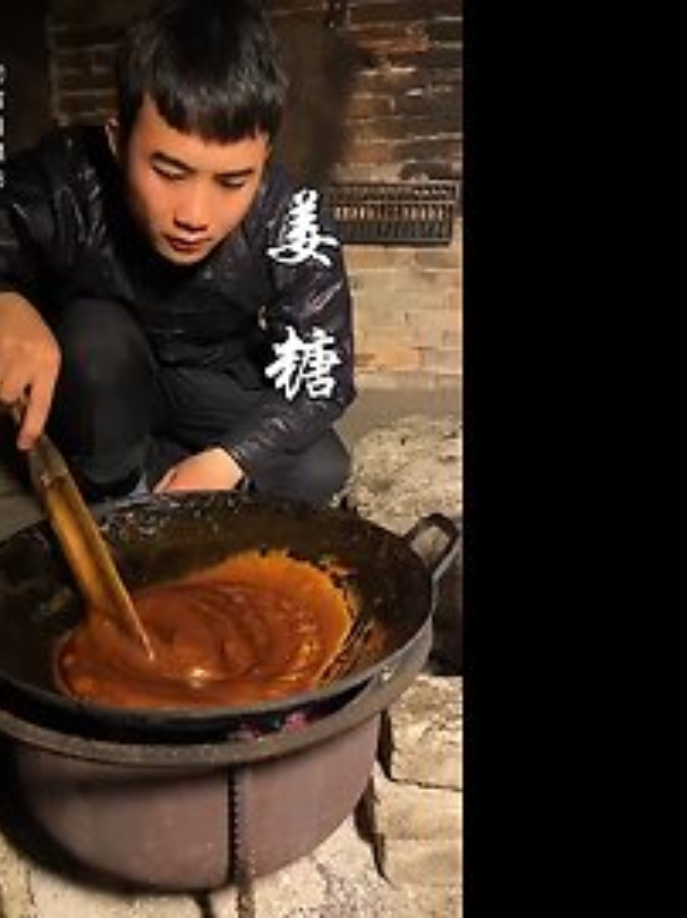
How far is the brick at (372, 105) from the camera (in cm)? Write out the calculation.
Endpoints: (347, 106), (397, 106)
Actual size ≈ 6.7 cm
Size in the image = 397 - 347 = 50 px
Focal length ≈ 1150 px
Distance = focal length · actual size / size in the image = 1150 · 6.7 / 50 = 154.1 cm
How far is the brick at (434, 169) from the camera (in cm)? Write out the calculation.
Endpoints: (400, 169), (462, 169)
Actual size ≈ 8.5 cm
Size in the image = 462 - 400 = 62 px
Distance = focal length · actual size / size in the image = 1150 · 8.5 / 62 = 157.7 cm
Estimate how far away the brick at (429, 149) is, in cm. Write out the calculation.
Endpoints: (396, 150), (463, 148)
Actual size ≈ 9.2 cm
Size in the image = √((463 - 396)² + (150 - 148)²) = 67 px
Distance = focal length · actual size / size in the image = 1150 · 9.2 / 67 = 157.9 cm
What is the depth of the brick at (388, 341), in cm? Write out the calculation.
Endpoints: (354, 341), (412, 337)
Actual size ≈ 8.7 cm
Size in the image = √((412 - 354)² + (341 - 337)²) = 58 px
Distance = focal length · actual size / size in the image = 1150 · 8.7 / 58 = 172.5 cm
